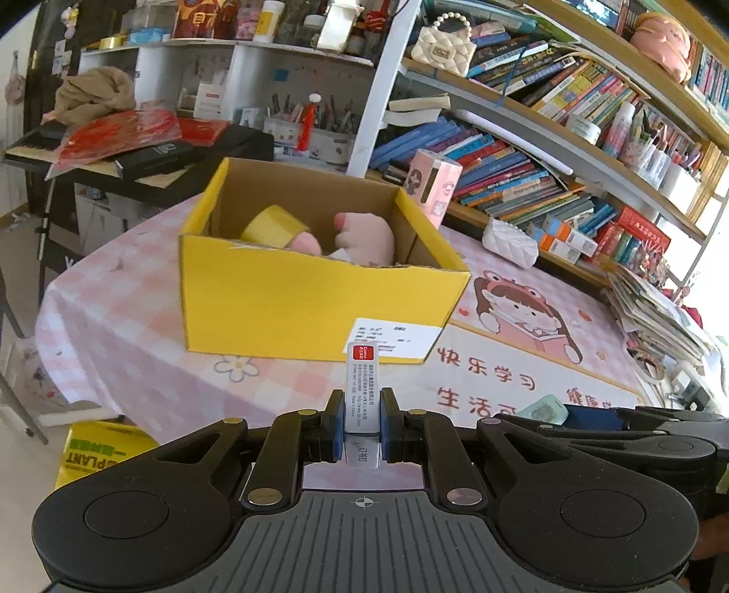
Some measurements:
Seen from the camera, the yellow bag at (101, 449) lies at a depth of 68.9 cm.
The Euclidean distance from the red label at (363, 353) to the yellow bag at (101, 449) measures 99.5 cm.
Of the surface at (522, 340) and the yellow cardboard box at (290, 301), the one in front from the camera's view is the yellow cardboard box at (290, 301).
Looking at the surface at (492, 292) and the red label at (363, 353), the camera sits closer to the red label at (363, 353).
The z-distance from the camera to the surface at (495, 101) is 57.1 cm.
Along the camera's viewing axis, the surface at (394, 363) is 33.9 cm out.
